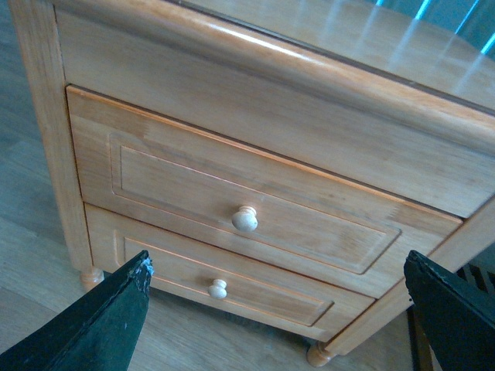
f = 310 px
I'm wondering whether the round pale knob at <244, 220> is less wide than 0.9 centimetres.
no
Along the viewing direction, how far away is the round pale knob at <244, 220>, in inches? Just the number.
11.6
